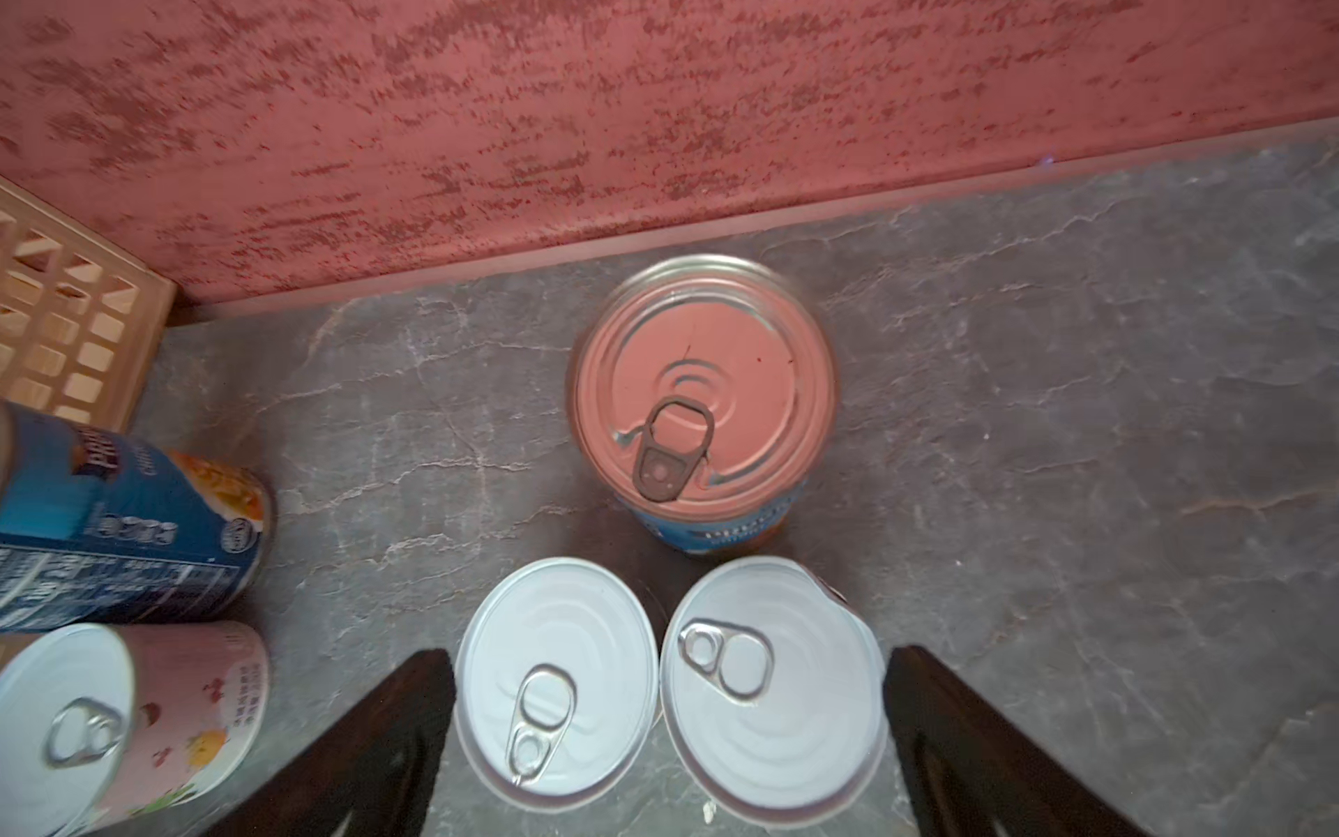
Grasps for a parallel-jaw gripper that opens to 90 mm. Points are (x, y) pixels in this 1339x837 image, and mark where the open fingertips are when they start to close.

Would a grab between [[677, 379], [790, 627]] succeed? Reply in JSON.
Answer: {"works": false, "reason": "finger_hits_object"}

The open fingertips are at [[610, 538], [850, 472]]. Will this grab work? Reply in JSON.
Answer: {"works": true}

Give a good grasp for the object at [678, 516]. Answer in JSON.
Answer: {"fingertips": [[593, 510], [842, 454]]}

